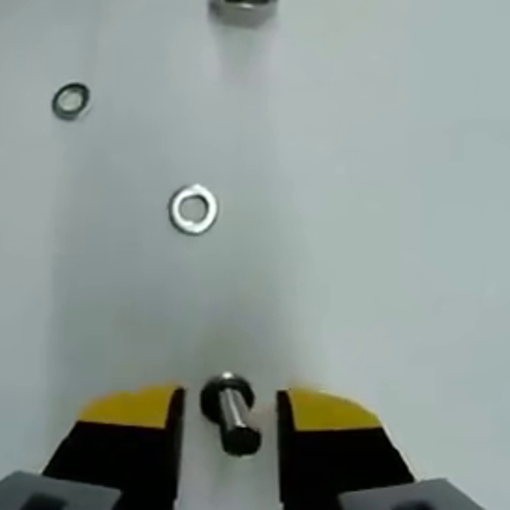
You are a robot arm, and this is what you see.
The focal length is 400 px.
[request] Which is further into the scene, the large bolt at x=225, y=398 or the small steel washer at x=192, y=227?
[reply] The small steel washer.
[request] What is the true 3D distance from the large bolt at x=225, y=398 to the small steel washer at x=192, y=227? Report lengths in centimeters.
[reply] 6.6 centimetres.
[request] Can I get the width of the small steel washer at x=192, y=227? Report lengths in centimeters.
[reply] 1.8 centimetres.
